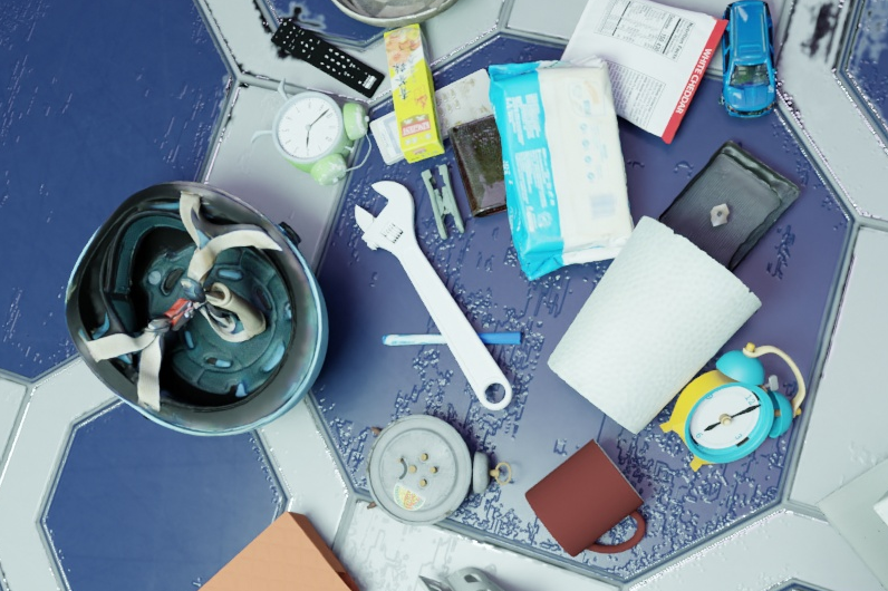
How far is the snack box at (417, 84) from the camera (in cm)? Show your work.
Edge pixels: (402, 26), (423, 160)
Actual size ≈ 14.1 cm
Apparent size = √((423 - 402)² + (160 - 26)²) = 136 px
Focal length ≈ 1020 px
Depth = focal length · actual size / apparent size = 1020 · 14.1 / 136 = 105.8 cm
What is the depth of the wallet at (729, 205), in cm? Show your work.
Edge pixels: (766, 164), (696, 246)
Actual size ≈ 10.3 cm
Apparent size = √((766 - 696)² + (246 - 164)²) = 108 px
Depth = focal length · actual size / apparent size = 1020 · 10.3 / 108 = 97.3 cm
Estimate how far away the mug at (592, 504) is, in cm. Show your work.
Edge pixels: (561, 462), (630, 548)
Actual size ≈ 10.1 cm
Apparent size = √((630 - 561)² + (548 - 462)²) = 110 px
Depth = focal length · actual size / apparent size = 1020 · 10.1 / 110 = 93.7 cm
